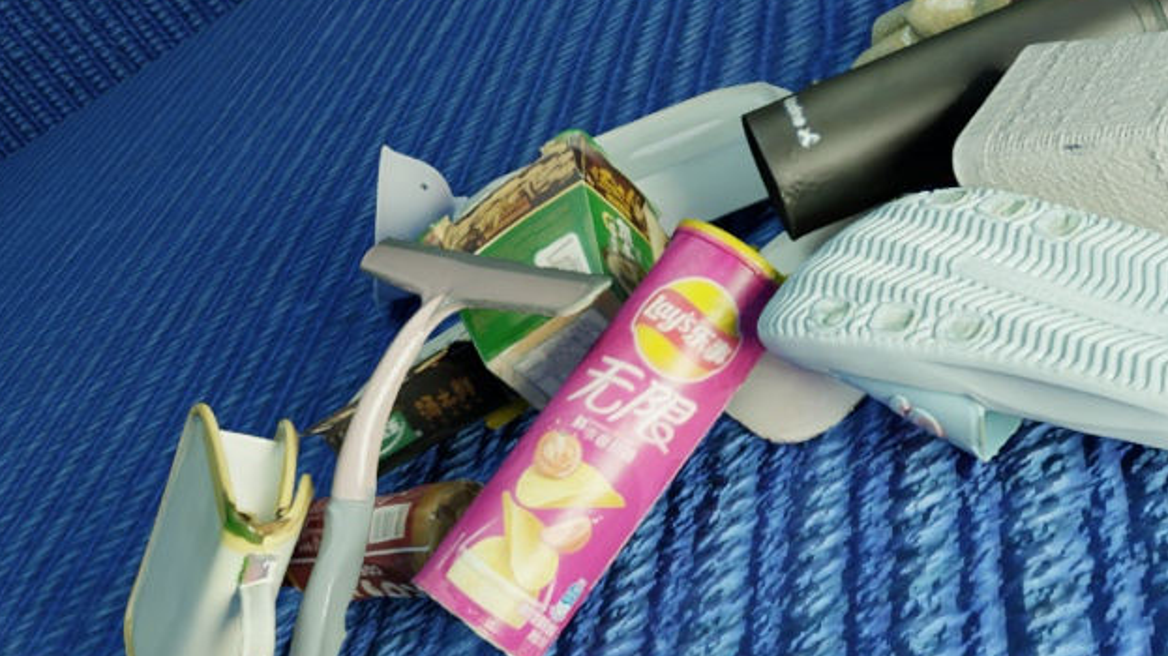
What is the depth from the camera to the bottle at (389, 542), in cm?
91.0
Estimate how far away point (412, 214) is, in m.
1.23
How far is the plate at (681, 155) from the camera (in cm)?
107.4
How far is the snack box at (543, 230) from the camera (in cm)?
92.0
